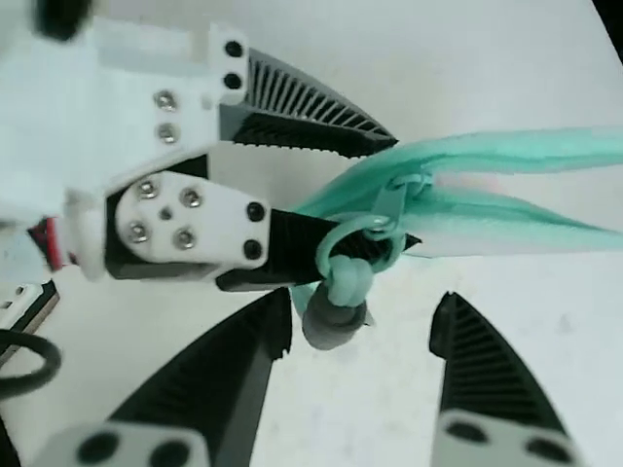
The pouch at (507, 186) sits 35 cm from the camera.
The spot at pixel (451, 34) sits 36 cm from the camera.
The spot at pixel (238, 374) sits 10 cm from the camera.
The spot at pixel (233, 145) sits 31 cm from the camera.
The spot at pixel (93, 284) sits 27 cm from the camera.
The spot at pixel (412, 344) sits 31 cm from the camera.
